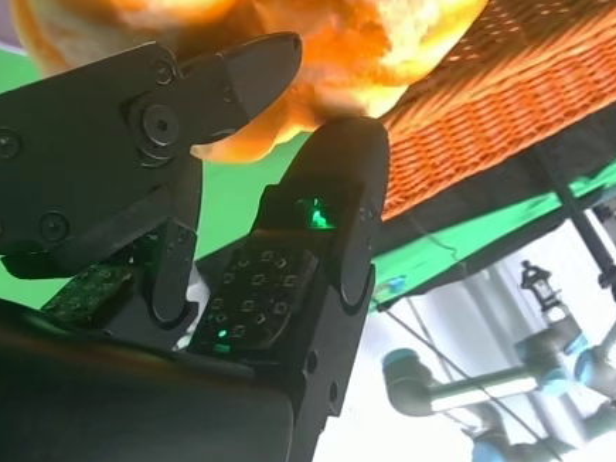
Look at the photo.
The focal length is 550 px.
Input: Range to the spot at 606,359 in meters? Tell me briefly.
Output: Estimated at 1.59 m.
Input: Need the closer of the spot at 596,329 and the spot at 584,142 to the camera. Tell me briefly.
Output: The spot at 584,142 is nearer.
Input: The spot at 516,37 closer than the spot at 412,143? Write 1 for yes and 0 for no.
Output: 1
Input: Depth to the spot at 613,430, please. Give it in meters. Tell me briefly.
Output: Approximately 1.59 m.
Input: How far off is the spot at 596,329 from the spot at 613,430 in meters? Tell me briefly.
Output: Looks like 0.31 m.
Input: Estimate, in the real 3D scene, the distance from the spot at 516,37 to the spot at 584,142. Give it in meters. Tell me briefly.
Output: Roughly 0.80 m in a straight line.
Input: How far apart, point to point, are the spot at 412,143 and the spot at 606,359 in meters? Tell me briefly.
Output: Roughly 1.49 m.
